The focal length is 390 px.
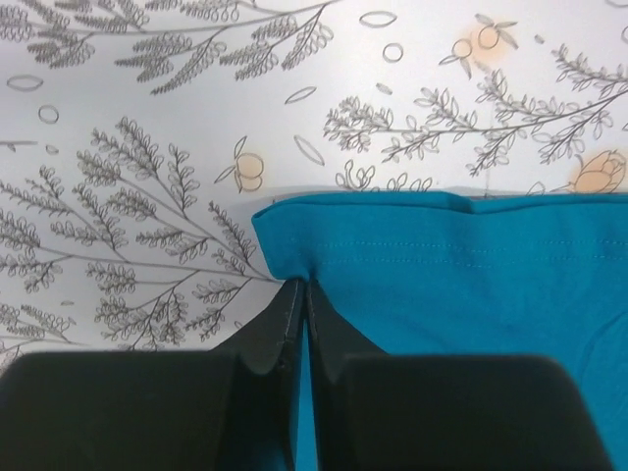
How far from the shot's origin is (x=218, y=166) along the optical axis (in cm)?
13.6

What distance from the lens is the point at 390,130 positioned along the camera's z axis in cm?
13.3

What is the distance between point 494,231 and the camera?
14.3 cm

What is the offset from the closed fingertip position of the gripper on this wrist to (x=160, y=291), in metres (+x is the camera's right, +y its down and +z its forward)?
(-0.056, 0.003, 0.002)

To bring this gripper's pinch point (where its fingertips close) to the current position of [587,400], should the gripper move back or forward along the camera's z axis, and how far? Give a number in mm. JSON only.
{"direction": "forward", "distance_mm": 23}

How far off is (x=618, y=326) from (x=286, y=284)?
0.14 m

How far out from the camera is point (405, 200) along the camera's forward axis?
141 mm

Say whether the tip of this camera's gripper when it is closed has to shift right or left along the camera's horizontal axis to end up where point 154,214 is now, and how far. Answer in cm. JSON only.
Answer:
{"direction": "left", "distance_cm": 5.4}

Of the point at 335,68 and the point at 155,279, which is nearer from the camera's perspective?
the point at 335,68

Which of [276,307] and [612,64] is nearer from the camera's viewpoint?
[276,307]

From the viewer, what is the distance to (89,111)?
0.421 ft

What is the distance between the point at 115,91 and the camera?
127 millimetres

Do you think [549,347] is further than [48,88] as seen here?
Yes

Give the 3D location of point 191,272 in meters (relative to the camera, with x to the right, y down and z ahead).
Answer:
(-0.044, 0.013, 0.149)

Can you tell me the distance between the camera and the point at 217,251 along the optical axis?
0.15m

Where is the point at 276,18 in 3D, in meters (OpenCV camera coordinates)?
(-0.010, -0.070, 0.121)

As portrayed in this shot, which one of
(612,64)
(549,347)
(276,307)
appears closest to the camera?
(276,307)

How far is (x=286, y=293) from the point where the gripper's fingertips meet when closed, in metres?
0.03

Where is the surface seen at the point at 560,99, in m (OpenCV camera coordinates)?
(0.088, -0.048, 0.132)

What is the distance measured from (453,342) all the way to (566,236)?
0.197 ft

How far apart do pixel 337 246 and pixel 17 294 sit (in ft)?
0.42

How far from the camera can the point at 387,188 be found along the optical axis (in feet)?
0.46

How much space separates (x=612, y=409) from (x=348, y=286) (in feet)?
0.46

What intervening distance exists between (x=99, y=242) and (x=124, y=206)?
0.02 m

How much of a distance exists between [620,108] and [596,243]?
50mm

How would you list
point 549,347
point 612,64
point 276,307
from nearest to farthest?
point 276,307, point 612,64, point 549,347

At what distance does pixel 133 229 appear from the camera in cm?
14.2
